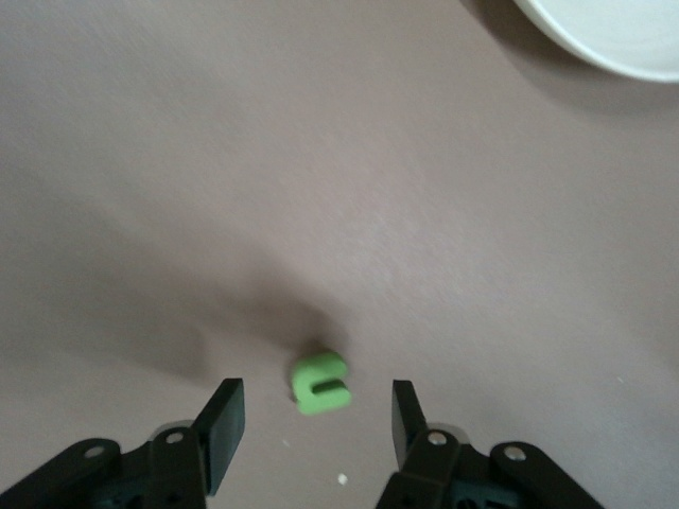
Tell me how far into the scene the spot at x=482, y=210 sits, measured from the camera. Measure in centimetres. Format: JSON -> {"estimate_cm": 18.8}
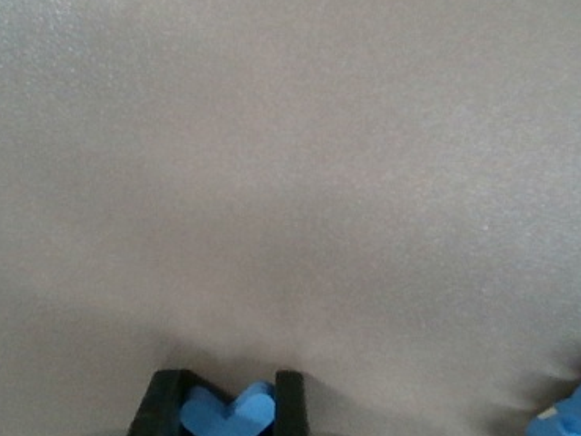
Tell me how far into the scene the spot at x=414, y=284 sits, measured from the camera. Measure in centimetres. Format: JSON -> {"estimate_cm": 15.6}
